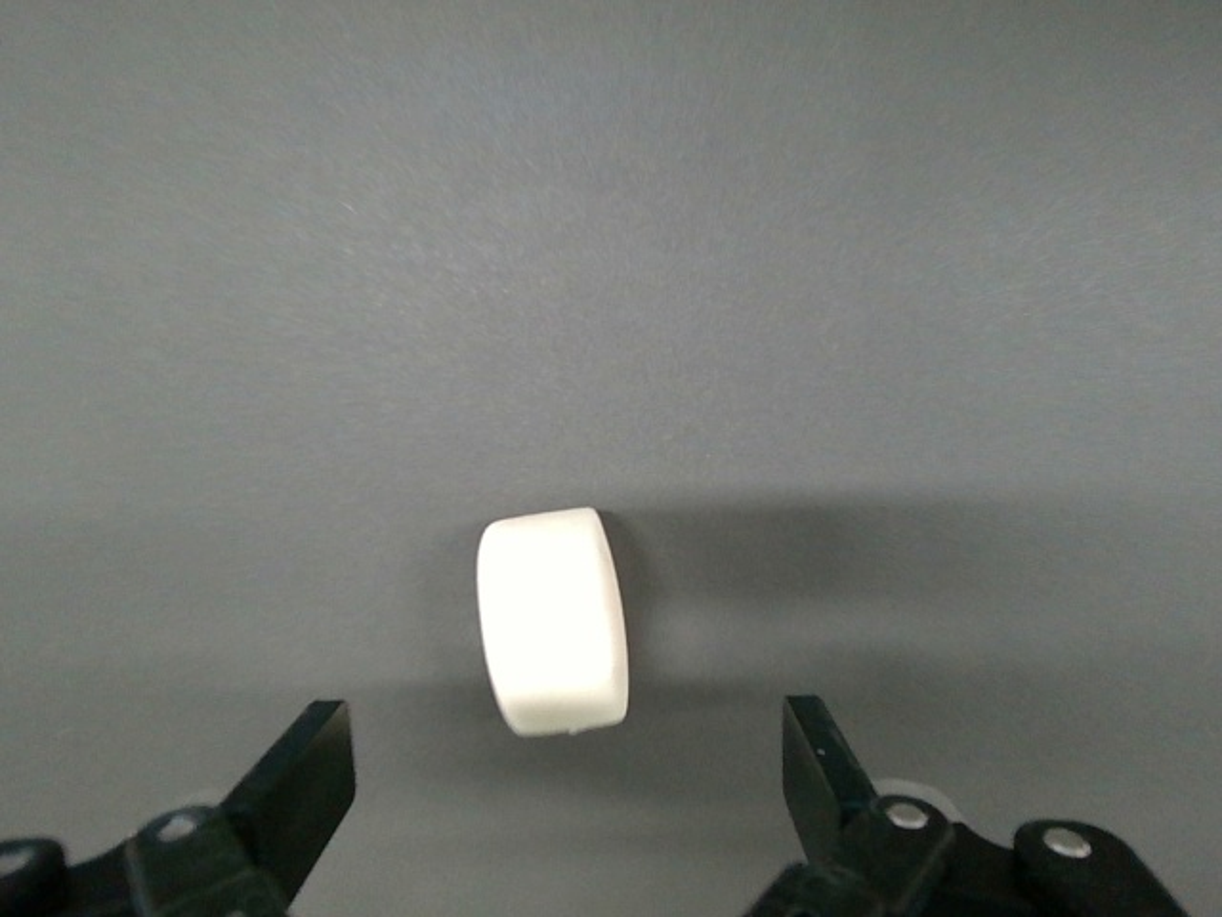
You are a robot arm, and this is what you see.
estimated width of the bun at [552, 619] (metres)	0.039
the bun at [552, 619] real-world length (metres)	0.061
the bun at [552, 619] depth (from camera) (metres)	0.194
